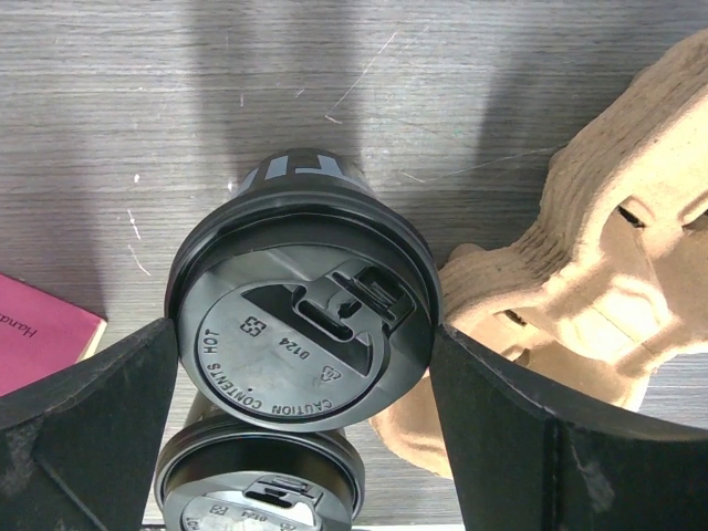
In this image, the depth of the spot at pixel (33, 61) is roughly 7.4 inches.
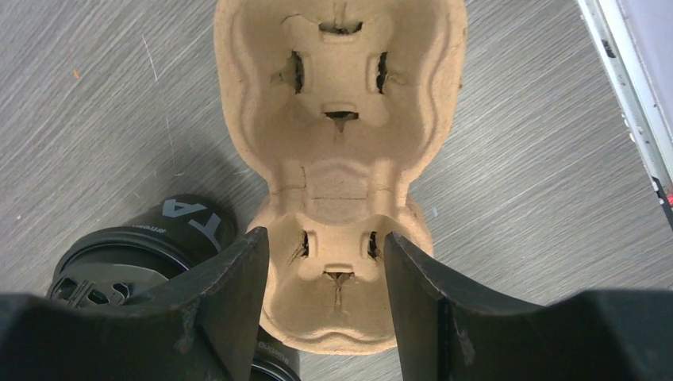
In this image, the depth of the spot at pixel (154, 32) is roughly 8.7 inches.
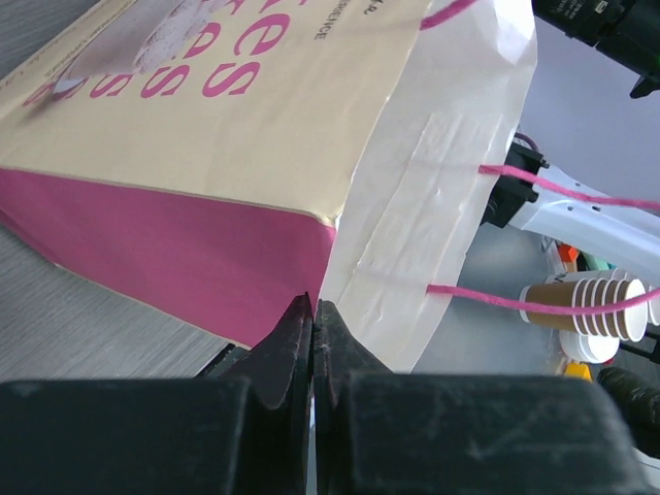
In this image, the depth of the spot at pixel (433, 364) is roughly 23.7 inches.
